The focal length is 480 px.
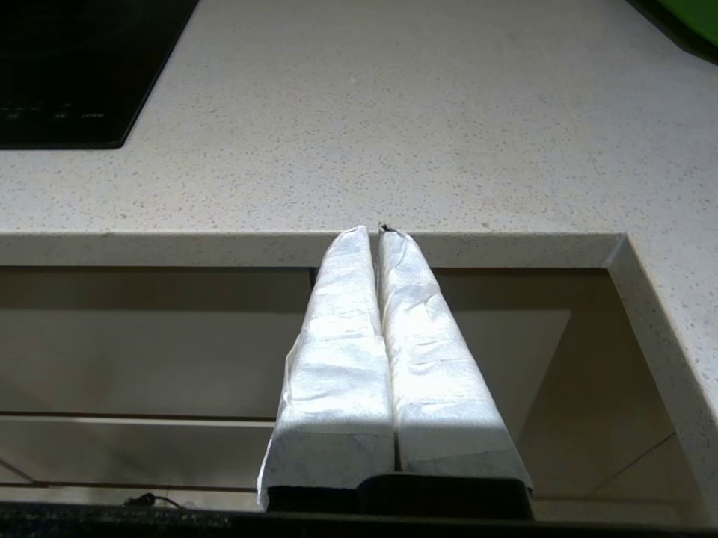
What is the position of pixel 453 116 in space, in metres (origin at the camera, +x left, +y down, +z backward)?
(-0.081, -0.133, -0.422)

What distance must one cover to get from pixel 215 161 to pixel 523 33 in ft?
1.20

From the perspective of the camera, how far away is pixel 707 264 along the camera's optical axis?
32.8 centimetres

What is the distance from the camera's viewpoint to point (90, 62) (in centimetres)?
47.2

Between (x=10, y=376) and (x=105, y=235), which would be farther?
(x=10, y=376)

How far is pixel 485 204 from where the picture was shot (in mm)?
353

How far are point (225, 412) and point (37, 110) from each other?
1.232ft

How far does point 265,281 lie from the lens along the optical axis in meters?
0.38

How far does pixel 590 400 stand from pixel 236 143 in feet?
1.31

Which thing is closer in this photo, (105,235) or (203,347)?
(105,235)

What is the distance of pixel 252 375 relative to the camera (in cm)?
49.8

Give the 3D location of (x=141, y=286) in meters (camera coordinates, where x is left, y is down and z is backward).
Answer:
(0.181, 0.015, -0.384)

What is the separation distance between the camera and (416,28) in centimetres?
52.7

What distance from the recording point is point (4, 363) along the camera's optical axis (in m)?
0.47

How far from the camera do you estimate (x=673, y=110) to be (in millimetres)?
438

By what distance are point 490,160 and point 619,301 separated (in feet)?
0.49

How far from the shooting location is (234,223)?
0.33 meters

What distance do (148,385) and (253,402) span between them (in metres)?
0.12

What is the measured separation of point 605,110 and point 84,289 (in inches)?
18.73

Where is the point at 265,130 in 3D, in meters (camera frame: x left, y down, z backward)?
(0.081, -0.119, -0.406)

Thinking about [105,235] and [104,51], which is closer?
[105,235]
